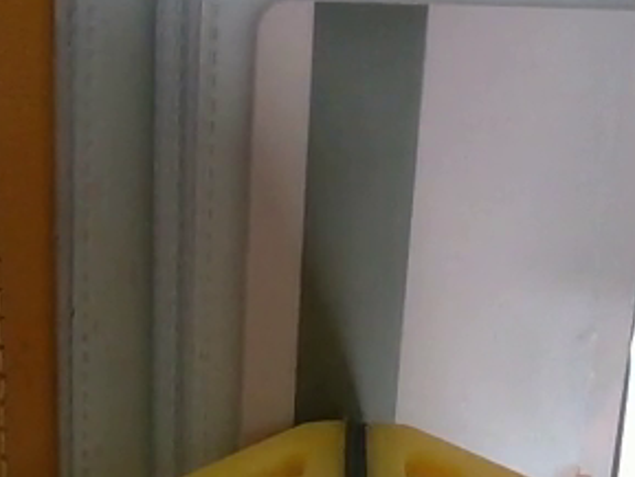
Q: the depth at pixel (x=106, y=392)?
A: Approximately 0.089 m.
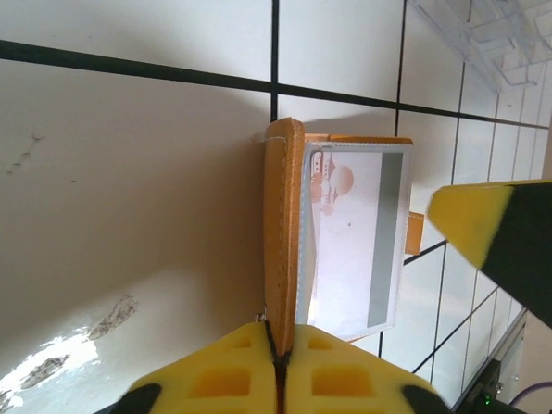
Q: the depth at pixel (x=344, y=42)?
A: Approximately 0.166 m.
